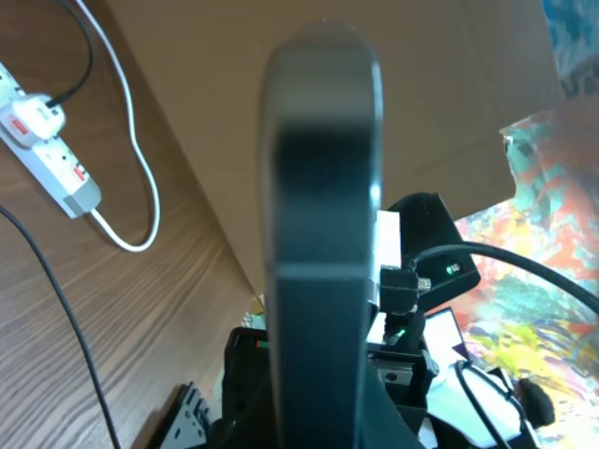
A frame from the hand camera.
### camera to the spot at column 491, row 191 distance pls
Answer in cm. Format: JSON
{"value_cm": 85.6}

### Estimate depth: the spot at column 442, row 180. Answer in cm. Format: JSON
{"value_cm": 85.9}

### How much greater is the camera distance to the spot at column 584, row 61 than to the spot at column 81, row 243? Answer in cm. Format: JSON
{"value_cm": 149.2}

